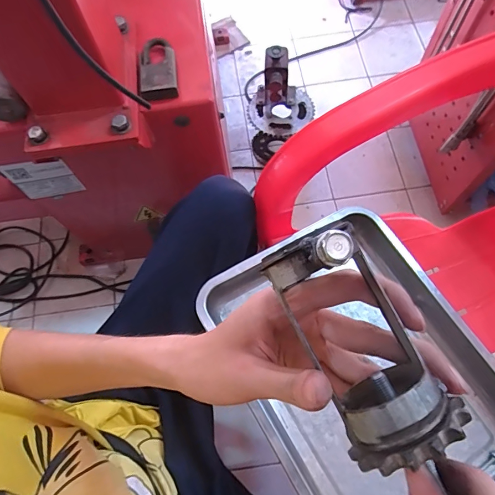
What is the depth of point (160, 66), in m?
0.526
